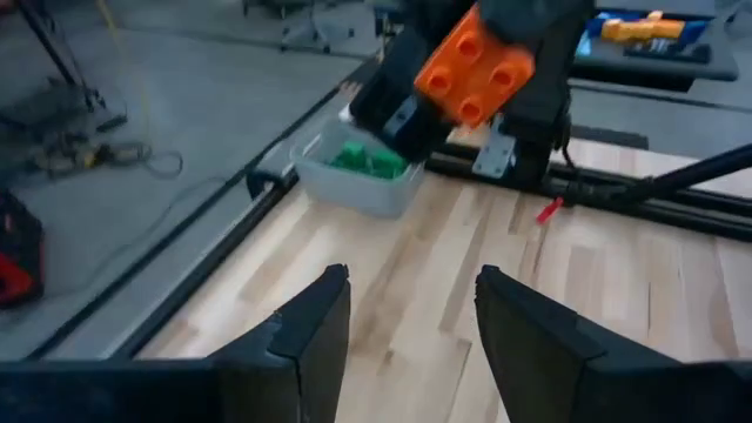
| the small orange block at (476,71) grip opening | 32 millimetres |
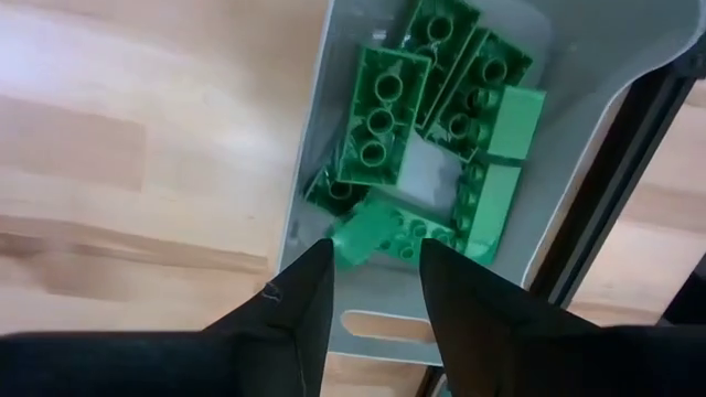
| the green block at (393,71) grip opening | 31 millimetres |
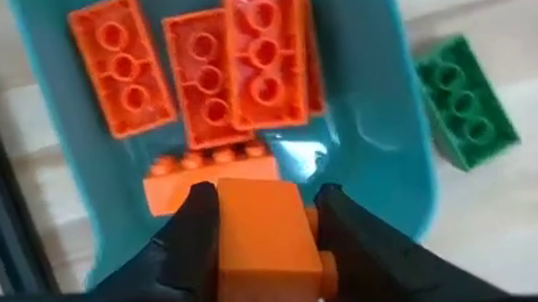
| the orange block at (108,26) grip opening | 33 millimetres |
